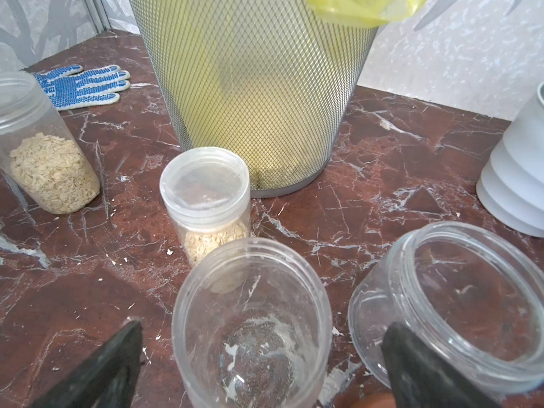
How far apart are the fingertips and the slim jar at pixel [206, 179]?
0.089 m
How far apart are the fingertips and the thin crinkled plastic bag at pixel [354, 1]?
0.165 m
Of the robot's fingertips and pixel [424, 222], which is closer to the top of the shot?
pixel [424, 222]
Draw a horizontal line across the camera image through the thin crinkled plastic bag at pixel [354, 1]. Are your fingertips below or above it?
below
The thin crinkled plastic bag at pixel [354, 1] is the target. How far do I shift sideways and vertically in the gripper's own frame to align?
0.051 m right, 0.117 m up
